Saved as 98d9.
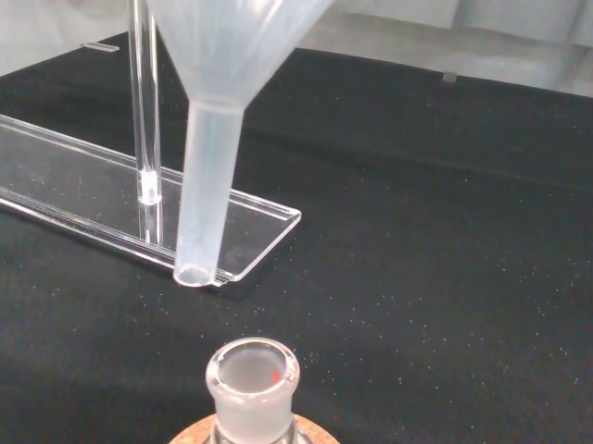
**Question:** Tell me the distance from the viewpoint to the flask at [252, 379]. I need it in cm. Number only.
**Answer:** 16.8

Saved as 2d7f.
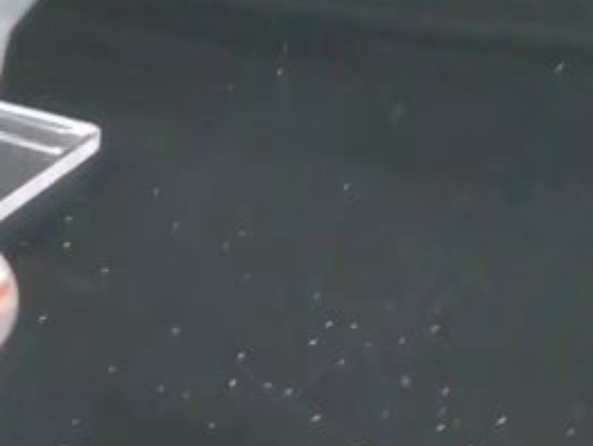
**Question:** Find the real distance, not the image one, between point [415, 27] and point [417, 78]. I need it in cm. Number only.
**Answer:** 5.0

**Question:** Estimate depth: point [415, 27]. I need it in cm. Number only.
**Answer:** 49.5

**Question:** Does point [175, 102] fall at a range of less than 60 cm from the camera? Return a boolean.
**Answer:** True

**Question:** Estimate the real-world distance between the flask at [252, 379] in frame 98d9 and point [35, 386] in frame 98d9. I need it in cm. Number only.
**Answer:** 15.0

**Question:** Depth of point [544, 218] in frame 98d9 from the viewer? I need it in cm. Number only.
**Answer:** 45.8

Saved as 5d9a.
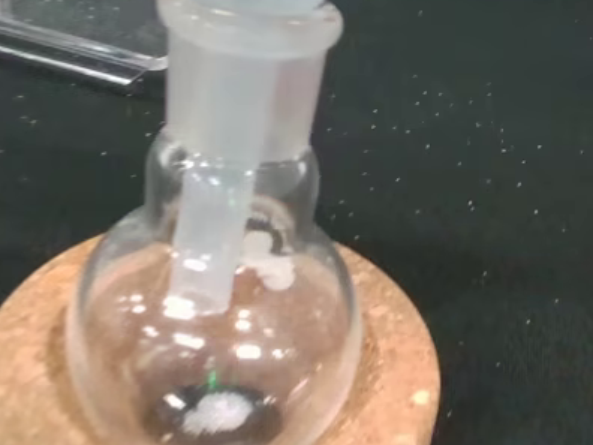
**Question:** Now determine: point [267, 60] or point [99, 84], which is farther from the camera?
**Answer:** point [99, 84]

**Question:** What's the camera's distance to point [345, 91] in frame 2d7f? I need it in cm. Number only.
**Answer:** 43.1

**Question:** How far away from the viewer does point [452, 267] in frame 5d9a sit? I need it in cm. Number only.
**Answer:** 23.7

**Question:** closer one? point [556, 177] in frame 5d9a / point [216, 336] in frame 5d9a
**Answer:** point [216, 336] in frame 5d9a

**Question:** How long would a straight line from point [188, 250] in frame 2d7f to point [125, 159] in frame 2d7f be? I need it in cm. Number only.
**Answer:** 5.4

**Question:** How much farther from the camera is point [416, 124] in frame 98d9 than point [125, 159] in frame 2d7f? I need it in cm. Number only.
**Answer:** 24.9

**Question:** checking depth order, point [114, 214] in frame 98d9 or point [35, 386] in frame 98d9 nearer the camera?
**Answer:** point [35, 386] in frame 98d9

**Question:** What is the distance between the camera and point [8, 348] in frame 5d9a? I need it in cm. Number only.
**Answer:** 16.0

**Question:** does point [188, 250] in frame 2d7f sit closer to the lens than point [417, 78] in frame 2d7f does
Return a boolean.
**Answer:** True

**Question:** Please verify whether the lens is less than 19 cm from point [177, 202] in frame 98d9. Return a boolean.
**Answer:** False

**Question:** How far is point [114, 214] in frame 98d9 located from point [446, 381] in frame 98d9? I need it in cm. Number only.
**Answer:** 24.1

